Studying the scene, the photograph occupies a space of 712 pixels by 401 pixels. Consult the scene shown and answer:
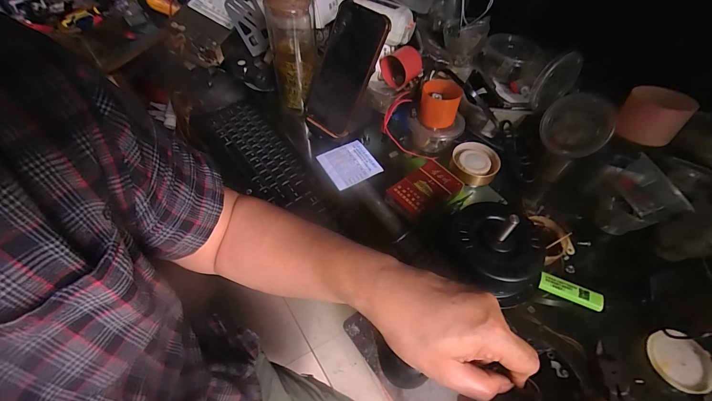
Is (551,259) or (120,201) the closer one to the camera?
(120,201)

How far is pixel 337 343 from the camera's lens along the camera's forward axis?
3.485ft

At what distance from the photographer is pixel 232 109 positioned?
27.47 inches

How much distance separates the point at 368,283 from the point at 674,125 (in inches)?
16.13

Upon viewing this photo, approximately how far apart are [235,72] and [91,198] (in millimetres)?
406

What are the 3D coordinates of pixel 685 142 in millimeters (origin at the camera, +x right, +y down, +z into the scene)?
(405, -71, 395)

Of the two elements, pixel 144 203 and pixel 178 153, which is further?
pixel 178 153

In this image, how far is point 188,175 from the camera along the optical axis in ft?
1.04

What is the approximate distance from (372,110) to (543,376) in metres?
0.40

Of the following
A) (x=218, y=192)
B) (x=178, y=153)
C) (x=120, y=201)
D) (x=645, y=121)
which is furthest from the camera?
(x=645, y=121)

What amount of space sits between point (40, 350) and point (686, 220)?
0.62 m

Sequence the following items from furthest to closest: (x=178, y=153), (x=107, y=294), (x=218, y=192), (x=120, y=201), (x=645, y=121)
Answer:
1. (x=645, y=121)
2. (x=218, y=192)
3. (x=178, y=153)
4. (x=120, y=201)
5. (x=107, y=294)

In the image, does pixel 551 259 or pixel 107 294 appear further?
pixel 551 259

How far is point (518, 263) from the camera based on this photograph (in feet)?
0.97

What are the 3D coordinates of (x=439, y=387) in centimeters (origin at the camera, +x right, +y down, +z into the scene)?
(10.7, 24.0, 41.2)

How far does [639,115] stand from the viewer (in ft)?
1.28

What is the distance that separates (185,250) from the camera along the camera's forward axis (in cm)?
33.2

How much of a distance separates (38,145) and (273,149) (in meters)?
0.43

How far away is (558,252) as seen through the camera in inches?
14.35

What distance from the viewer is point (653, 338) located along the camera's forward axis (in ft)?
1.08

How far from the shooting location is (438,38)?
51.1 centimetres

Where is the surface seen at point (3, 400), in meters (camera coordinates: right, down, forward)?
(-0.220, 0.125, 0.201)

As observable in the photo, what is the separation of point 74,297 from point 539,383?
0.37m
